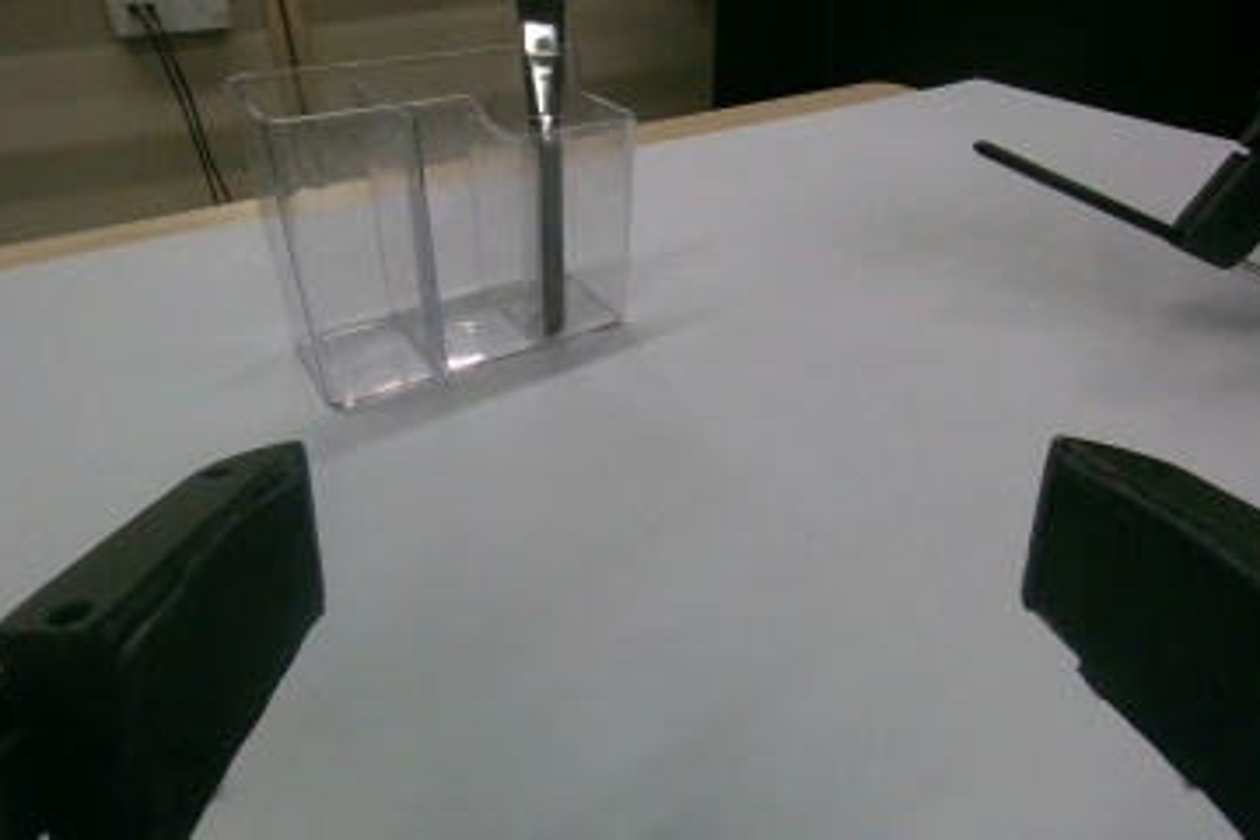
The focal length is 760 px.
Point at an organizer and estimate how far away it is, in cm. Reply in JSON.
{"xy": [390, 145], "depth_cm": 22.9}
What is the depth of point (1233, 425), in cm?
27.1
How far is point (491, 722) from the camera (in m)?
0.177
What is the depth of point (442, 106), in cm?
23.1
